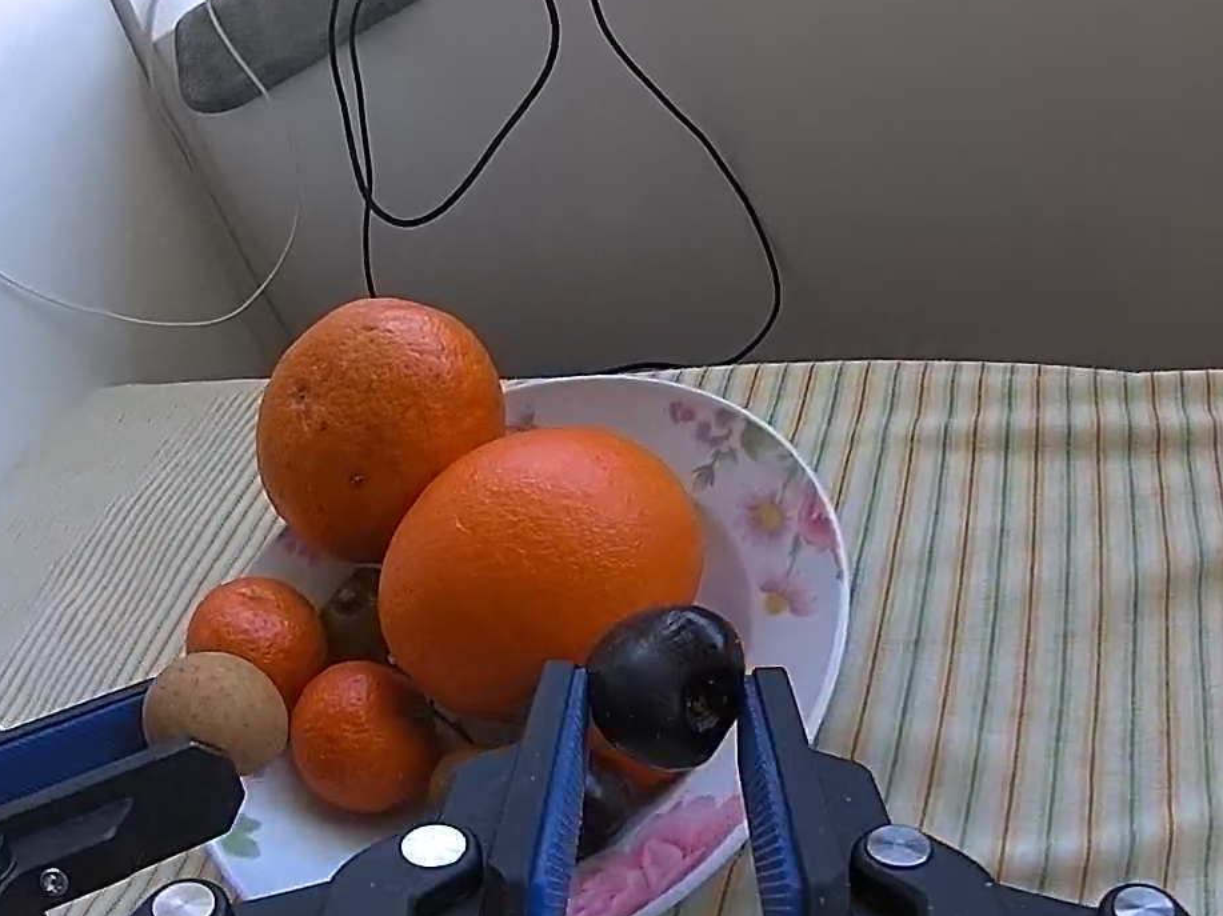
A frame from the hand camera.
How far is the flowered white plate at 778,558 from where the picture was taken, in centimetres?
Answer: 18.8 centimetres
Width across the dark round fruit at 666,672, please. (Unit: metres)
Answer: 0.022 metres
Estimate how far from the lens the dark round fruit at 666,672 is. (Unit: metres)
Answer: 0.112 metres
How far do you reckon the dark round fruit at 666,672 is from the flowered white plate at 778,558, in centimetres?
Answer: 8.1 centimetres
